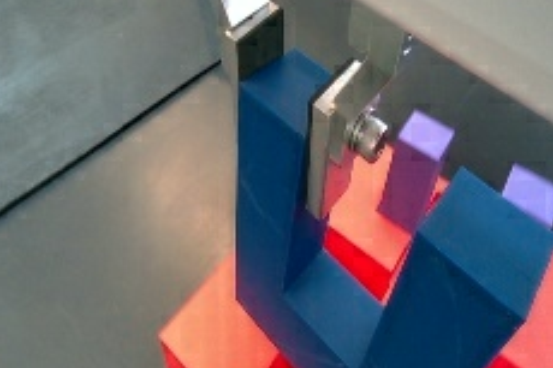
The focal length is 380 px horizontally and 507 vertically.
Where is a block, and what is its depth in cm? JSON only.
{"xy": [421, 150], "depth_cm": 24.9}
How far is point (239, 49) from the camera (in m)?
0.125
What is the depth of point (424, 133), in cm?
25.8
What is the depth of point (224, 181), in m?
0.386
